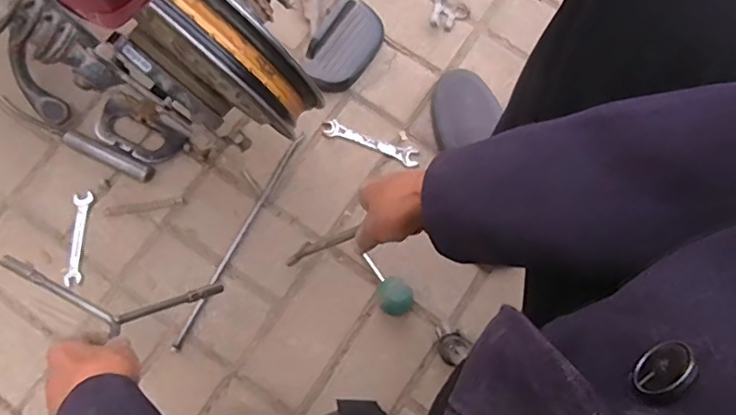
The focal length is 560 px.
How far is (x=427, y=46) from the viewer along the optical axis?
84.6 centimetres

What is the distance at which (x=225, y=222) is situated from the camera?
0.81m

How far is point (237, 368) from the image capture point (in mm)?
775

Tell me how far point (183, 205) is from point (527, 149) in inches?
22.26

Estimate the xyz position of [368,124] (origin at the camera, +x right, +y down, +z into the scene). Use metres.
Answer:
(0.002, -0.126, 0.829)

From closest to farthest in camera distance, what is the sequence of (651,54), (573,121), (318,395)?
(573,121) → (651,54) → (318,395)

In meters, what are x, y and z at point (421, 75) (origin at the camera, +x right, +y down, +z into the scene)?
(0.081, -0.201, 0.838)

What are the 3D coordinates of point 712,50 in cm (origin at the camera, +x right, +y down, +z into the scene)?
(24.7, -11.3, 39.2)

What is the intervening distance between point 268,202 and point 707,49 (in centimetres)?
57.6

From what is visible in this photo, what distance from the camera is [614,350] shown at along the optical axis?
19.8 cm

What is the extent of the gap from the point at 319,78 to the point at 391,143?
0.468ft

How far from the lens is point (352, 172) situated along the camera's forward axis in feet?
2.66

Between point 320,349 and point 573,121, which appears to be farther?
point 320,349

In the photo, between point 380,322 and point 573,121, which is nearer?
point 573,121

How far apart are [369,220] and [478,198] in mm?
147

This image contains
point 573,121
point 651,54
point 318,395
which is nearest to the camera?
point 573,121

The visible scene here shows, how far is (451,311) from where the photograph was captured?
0.79 meters

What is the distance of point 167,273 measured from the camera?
2.601ft

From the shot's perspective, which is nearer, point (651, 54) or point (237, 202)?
point (651, 54)

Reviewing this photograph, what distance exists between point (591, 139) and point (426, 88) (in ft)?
1.64

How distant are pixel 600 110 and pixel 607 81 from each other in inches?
4.67

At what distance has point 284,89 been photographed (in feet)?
1.75

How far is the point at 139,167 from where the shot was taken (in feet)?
2.63
